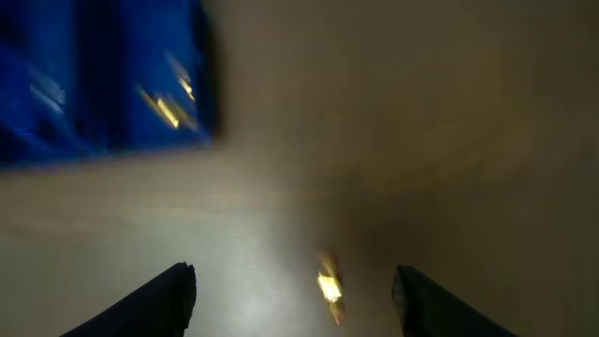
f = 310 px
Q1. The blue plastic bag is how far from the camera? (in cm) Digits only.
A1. 25.9

